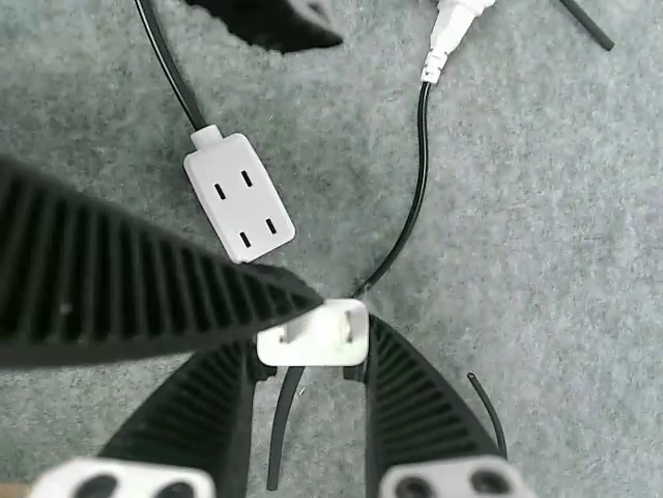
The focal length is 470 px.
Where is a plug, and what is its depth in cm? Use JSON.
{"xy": [235, 191], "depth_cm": 19.0}
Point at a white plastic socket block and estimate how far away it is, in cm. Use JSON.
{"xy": [327, 336], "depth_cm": 10.7}
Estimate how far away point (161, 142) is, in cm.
19.8
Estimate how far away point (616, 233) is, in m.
0.280
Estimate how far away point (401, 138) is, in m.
0.231
